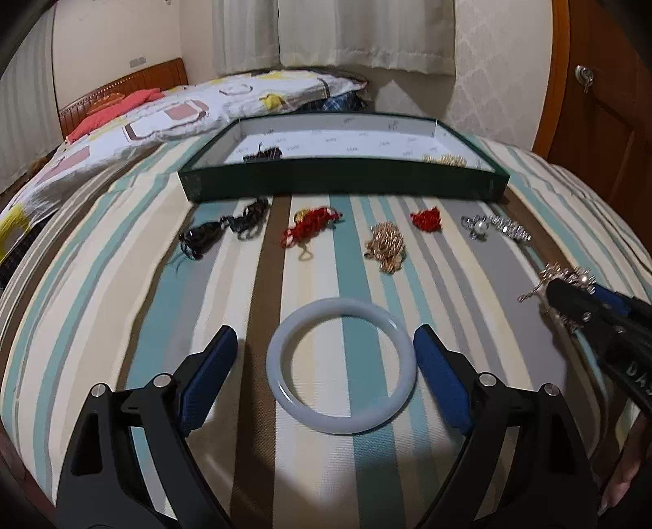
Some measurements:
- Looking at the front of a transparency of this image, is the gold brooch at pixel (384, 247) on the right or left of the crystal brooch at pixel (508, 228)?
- Left.
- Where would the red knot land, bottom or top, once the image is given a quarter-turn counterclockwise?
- Top.
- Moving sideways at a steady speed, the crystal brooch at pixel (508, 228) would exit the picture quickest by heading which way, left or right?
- Right.
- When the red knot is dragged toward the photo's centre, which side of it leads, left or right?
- Left.
